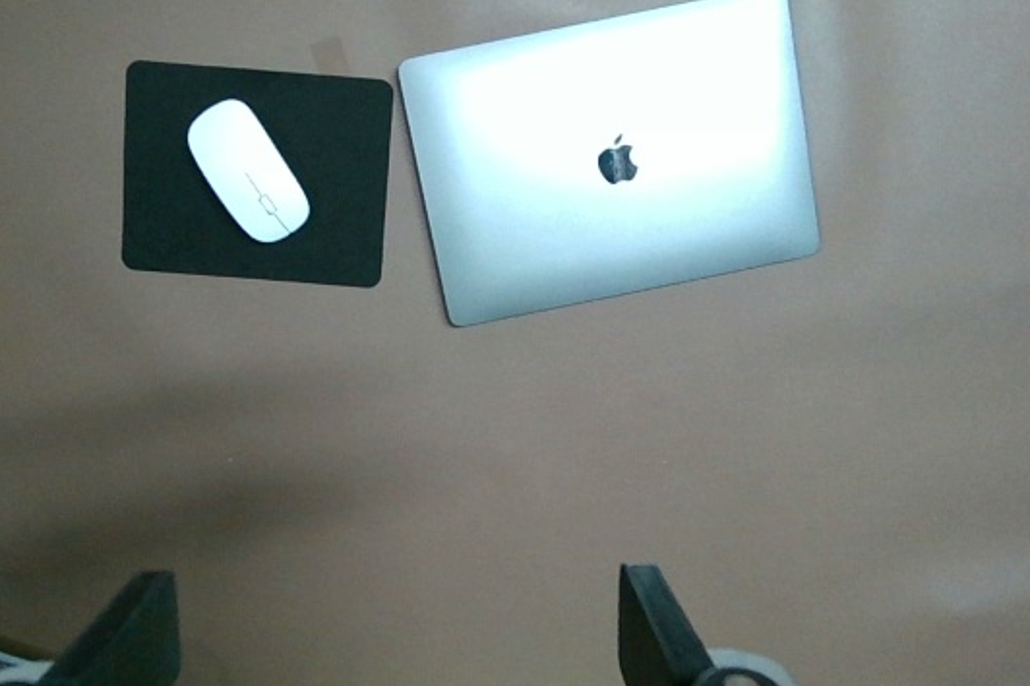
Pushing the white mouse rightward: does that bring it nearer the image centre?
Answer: Yes.
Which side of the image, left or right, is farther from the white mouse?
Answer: Right.
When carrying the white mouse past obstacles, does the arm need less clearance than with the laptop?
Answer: Yes.
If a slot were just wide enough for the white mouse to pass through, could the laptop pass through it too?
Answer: No.
